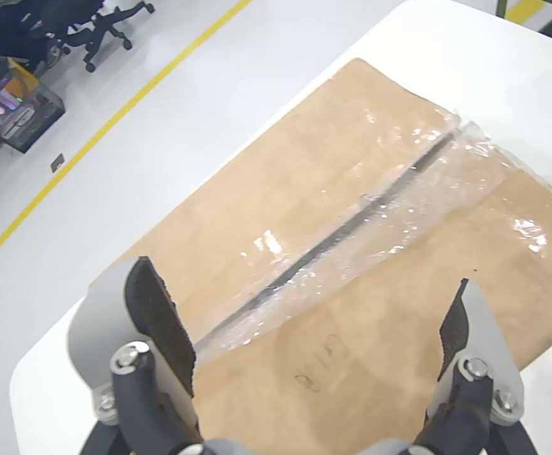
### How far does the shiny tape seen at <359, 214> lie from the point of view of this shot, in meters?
0.193m

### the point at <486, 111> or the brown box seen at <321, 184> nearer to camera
The brown box seen at <321, 184>

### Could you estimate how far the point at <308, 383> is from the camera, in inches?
6.4in

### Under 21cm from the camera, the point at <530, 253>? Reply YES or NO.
YES

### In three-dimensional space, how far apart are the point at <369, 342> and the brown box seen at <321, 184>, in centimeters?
11.3cm

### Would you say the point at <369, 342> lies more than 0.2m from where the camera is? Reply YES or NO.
NO

